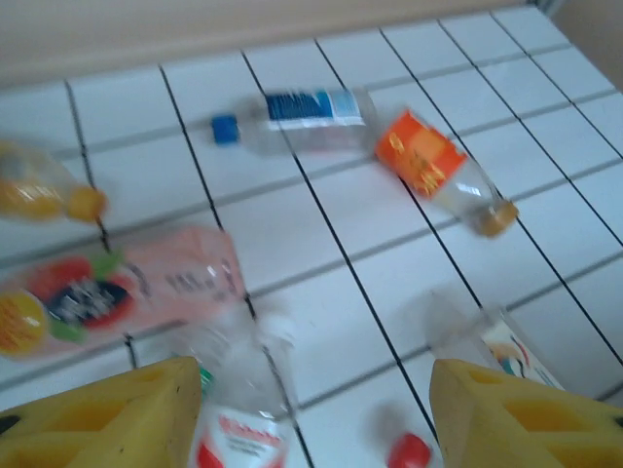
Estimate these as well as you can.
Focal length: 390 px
Prompt: Suppose the robot wants the orange-label bottle at x=428, y=162 dead centre in its view. Should it rotate the camera right or left? Format: JSON
Response: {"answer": "right"}

Prompt: If the image were rotated 180 degrees, which side of the orange-label bottle at x=428, y=162 would the blue-label bottle at x=302, y=112 be on, left or right? Format: JSON
Response: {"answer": "right"}

